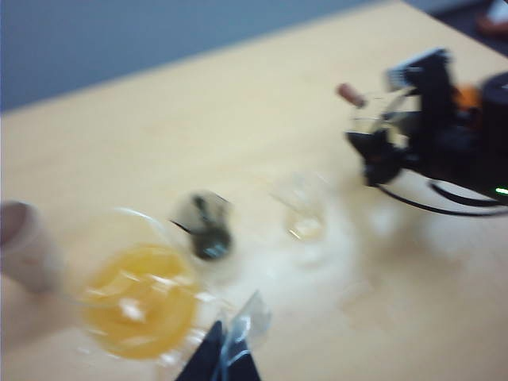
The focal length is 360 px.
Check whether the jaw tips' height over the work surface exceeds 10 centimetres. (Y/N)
Y

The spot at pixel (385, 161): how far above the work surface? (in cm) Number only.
9.7

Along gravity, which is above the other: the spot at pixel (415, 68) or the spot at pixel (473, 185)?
spot at pixel (415, 68)

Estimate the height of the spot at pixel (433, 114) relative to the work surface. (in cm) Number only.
14.6

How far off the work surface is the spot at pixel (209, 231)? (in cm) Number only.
5.5

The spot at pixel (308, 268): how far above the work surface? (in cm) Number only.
0.0

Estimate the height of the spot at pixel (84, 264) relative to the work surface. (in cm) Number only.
0.0

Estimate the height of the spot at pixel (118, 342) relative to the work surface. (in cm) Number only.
16.0

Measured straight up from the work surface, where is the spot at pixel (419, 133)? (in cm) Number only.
12.5

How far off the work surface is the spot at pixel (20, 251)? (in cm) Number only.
8.3

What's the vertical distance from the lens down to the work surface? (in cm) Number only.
37.7

